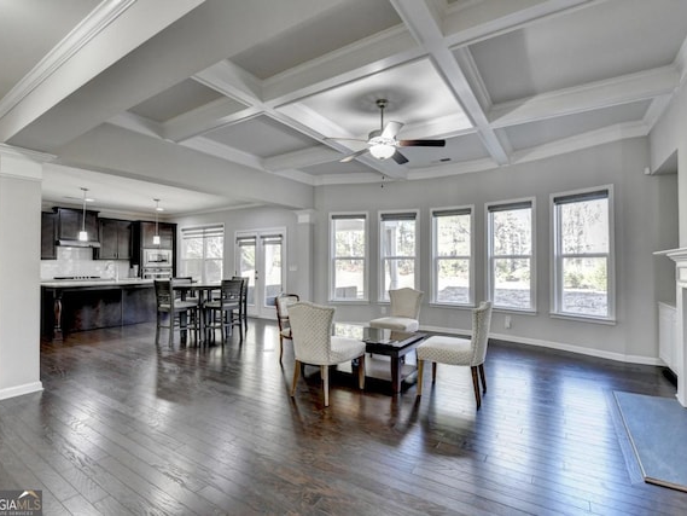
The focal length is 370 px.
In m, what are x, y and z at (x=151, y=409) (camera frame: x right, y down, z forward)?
(-1.67, 1.32, 3.24)

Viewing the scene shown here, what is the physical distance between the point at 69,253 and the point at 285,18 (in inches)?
391

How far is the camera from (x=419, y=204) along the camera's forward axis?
6.60m

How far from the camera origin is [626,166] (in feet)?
14.8

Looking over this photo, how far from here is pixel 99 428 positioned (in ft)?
9.41

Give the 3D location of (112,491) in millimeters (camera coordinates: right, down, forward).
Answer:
(-1297, 1314, 2094)

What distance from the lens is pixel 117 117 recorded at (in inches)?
159

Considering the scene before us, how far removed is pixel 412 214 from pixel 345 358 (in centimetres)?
382

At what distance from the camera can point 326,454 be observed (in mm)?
2440

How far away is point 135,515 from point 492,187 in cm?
585

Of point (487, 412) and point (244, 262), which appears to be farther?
point (244, 262)

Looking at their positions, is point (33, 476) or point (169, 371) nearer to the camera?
point (33, 476)

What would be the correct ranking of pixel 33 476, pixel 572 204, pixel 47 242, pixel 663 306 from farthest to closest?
pixel 47 242 → pixel 572 204 → pixel 663 306 → pixel 33 476

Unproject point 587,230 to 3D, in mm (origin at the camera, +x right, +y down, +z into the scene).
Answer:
(3340, -379, 4934)

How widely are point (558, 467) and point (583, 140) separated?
14.1ft

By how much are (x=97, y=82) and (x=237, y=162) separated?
10.9 feet

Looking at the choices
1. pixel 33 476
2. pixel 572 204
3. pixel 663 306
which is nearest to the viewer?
pixel 33 476

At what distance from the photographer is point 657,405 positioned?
123 inches

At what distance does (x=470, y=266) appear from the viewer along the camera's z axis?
6121mm

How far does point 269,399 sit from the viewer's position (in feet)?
11.3

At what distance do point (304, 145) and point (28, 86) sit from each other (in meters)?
3.00

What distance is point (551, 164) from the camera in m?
5.27

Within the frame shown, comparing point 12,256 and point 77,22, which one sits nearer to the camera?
point 77,22
